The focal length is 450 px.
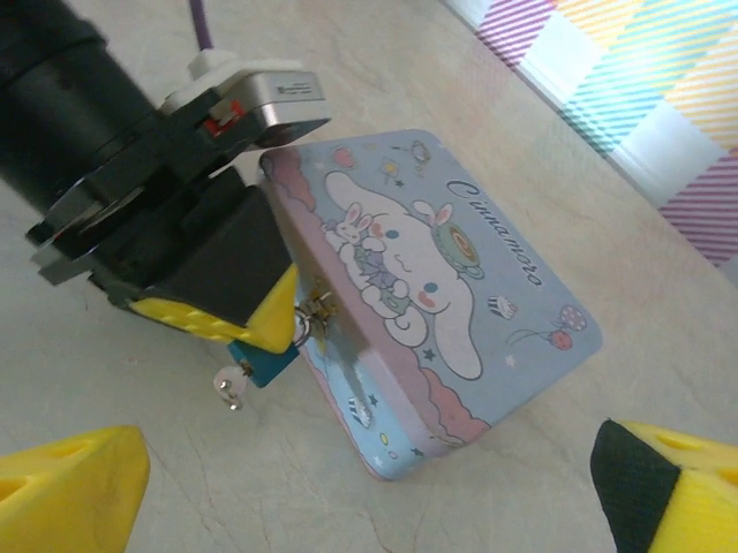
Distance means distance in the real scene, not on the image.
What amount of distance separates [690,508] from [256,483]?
0.188 metres

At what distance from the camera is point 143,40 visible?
37.6 cm

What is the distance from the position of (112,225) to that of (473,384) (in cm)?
15.6

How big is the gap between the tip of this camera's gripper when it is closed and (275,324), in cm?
10.2

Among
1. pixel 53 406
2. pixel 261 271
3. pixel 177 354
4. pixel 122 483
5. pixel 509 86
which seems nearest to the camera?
pixel 122 483

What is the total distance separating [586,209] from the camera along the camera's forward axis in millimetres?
455

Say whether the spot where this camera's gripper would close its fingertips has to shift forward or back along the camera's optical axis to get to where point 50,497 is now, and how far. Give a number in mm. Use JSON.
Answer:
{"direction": "back", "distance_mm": 25}

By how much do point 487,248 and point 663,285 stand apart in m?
0.277

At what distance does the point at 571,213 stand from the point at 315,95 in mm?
325

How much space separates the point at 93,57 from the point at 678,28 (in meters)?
0.555

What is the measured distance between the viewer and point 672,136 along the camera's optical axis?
1.617 feet

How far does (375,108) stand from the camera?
17.00 inches

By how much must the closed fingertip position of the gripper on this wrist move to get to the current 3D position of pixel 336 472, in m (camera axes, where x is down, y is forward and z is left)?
(0.064, 0.136, 0.015)

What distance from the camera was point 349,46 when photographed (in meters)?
0.486

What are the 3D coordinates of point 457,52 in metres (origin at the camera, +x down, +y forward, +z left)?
(-0.286, 0.570, -0.118)

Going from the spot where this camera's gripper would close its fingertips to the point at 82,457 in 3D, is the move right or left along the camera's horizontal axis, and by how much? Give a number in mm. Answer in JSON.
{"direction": "left", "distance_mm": 49}

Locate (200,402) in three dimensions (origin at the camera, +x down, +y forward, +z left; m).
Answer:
(0.063, 0.226, 0.082)

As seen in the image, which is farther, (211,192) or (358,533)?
(358,533)

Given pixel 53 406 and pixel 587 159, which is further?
pixel 587 159

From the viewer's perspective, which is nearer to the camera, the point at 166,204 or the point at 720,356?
the point at 166,204

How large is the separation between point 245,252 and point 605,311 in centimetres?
31.8

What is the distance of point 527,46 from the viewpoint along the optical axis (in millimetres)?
590

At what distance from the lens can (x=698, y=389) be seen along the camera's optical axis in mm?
355

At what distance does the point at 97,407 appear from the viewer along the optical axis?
0.688 ft

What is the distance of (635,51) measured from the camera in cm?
49.8

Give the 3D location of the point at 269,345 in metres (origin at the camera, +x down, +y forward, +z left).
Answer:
(0.028, 0.189, 0.039)

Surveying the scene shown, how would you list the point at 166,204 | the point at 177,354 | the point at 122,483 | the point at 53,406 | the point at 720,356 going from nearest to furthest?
the point at 122,483 < the point at 166,204 < the point at 53,406 < the point at 177,354 < the point at 720,356
